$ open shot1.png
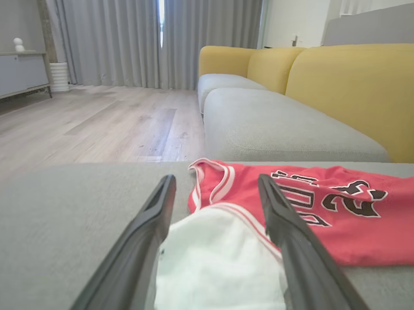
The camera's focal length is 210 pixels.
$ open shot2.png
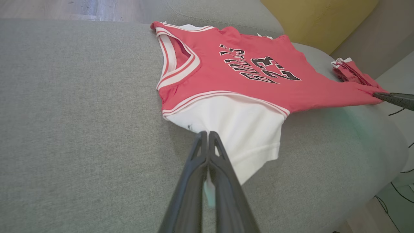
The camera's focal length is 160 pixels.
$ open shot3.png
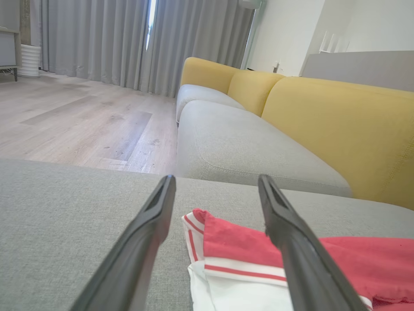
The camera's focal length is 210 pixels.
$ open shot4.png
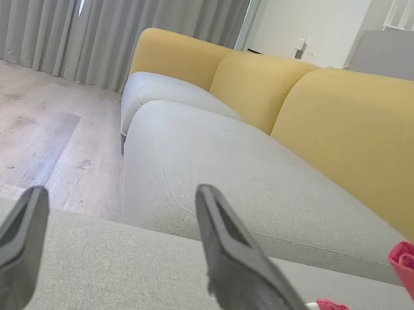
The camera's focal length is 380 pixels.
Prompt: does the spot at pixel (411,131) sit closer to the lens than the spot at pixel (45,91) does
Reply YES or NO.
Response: YES.

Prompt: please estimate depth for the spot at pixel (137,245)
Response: About 1.3 ft.

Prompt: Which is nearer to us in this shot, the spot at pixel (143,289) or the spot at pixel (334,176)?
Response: The spot at pixel (143,289).

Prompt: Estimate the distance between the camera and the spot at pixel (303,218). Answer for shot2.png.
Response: About 0.7 ft.

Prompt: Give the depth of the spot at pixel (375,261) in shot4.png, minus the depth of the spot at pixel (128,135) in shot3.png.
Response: -2.7 ft.

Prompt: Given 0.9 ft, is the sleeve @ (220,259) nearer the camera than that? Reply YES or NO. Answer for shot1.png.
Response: YES.

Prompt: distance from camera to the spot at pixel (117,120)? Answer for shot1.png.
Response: About 6.1 ft.

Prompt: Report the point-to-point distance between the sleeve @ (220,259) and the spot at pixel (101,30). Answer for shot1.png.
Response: About 12.9 ft.

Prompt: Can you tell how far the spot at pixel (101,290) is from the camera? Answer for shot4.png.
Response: About 1.0 ft.

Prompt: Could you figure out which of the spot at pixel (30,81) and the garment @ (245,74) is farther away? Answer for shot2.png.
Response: The garment @ (245,74).

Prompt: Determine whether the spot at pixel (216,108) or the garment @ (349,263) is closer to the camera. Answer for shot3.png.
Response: The garment @ (349,263).

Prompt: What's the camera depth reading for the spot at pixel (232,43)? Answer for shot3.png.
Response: About 11.1 ft.

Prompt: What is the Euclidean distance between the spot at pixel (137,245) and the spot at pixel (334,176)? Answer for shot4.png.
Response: About 3.2 ft.

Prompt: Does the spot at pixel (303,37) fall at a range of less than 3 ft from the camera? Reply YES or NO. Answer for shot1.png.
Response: NO.

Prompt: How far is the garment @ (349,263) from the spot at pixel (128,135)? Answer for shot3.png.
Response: About 5.1 ft.

